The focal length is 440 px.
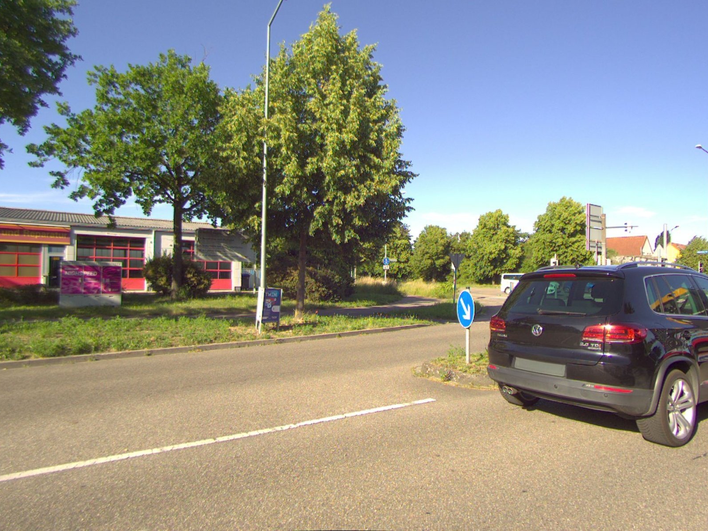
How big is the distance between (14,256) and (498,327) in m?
29.4

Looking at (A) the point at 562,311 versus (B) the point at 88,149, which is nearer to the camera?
(A) the point at 562,311

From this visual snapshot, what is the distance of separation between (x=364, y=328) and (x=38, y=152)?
1405 cm

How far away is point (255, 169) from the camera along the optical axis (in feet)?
43.3

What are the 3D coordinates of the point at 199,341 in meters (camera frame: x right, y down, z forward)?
(-3.49, 1.66, 9.76)

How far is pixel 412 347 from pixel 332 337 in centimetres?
258

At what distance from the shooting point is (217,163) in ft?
37.8

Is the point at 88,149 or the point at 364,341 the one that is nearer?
the point at 364,341

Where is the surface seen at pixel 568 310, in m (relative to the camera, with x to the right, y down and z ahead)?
(2.03, 0.41, 4.18)

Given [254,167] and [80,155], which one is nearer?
[254,167]

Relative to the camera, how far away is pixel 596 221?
33.9 metres

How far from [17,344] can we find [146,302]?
8867 millimetres

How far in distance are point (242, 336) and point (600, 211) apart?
31.9m

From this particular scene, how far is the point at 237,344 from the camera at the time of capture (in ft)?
33.5

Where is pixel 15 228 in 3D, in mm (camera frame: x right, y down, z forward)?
(-19670, -2040, 24875)

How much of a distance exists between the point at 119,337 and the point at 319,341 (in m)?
4.49

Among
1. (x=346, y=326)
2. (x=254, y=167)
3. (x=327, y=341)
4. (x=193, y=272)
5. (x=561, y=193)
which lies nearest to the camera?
(x=327, y=341)

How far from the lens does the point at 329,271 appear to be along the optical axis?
22.5 meters

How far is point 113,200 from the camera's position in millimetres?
20566

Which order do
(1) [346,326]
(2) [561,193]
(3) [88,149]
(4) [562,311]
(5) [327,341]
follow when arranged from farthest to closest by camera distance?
(2) [561,193], (3) [88,149], (1) [346,326], (5) [327,341], (4) [562,311]

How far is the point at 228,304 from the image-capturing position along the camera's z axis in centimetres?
1789

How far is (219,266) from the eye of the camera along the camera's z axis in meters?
35.9

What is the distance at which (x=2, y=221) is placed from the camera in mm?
24526
